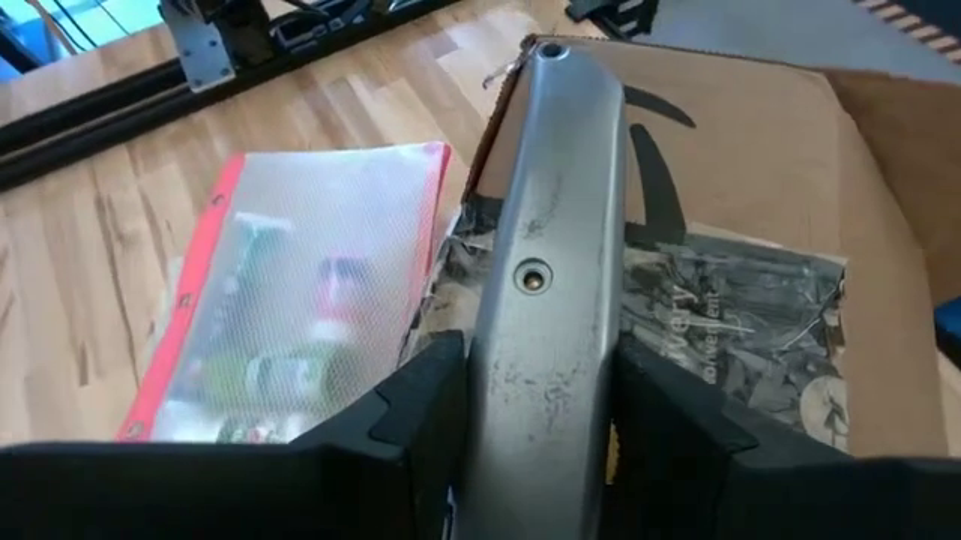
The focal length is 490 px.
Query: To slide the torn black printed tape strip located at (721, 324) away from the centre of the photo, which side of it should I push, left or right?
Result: left
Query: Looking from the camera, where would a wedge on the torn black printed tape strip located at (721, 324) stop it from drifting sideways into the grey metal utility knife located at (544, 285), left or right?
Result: left
